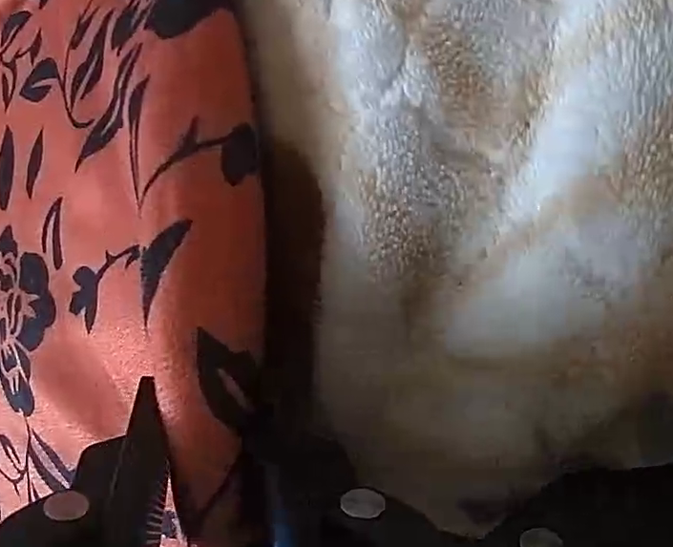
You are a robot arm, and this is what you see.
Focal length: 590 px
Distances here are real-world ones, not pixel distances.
Distance of point (378, 370) relative to point (418, 62)?
Answer:
Close to 2.1 inches.
Estimate the camera's range to point (17, 1).
Answer:
Roughly 8.5 inches from the viewpoint.
How much deeper does point (378, 370) sit in the image than point (607, 424)?
Answer:
Around 1.0 inches, I think.
In this picture, how far from the camera is point (418, 62)?
Answer:
Looks like 3.7 inches.
camera distance: point (135, 230) less than point (607, 280)?
Answer:
no
What's the spatial distance between point (135, 230) and point (17, 1)?
Answer:
About 6.5 inches apart.
distance camera point (404, 476)
Answer:
I'd say 4.0 inches.
